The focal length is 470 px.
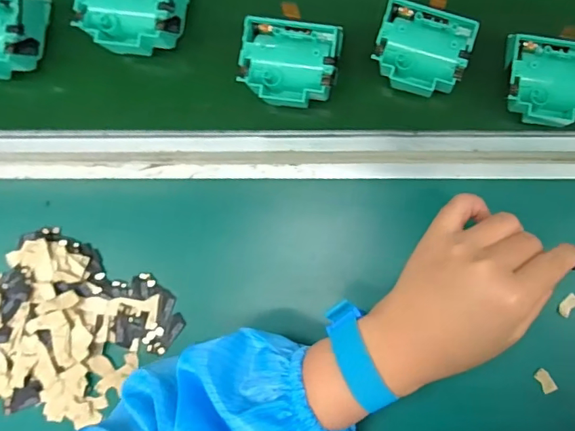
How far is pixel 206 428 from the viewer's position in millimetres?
284

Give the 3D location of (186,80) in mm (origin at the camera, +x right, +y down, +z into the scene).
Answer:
(-91, -128, 481)

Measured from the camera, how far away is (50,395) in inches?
17.02

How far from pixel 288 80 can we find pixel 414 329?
222 mm

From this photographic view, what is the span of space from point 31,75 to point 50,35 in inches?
1.67

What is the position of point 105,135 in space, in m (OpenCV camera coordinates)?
(-0.154, -0.070, 0.459)

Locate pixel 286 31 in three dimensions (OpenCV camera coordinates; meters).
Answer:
(0.002, -0.148, 0.391)

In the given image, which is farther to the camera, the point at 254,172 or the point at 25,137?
the point at 25,137

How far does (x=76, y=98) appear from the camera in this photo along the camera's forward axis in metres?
0.502

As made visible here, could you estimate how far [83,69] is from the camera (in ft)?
1.606

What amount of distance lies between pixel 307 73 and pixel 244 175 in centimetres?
10.1

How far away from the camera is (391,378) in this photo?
27.9 cm

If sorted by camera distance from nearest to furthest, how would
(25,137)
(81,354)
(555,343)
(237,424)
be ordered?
(237,424)
(555,343)
(81,354)
(25,137)

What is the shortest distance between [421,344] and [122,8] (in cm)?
35.5

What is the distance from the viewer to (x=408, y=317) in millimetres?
276

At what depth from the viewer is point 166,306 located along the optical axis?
0.424 metres

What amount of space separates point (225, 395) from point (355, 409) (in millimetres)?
80

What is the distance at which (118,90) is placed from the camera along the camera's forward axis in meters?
0.496

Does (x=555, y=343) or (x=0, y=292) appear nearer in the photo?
(x=555, y=343)

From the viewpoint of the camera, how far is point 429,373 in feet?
0.896

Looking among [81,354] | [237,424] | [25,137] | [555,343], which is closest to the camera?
[237,424]

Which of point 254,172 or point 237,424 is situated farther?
point 254,172

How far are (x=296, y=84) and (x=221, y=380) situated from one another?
0.228 metres
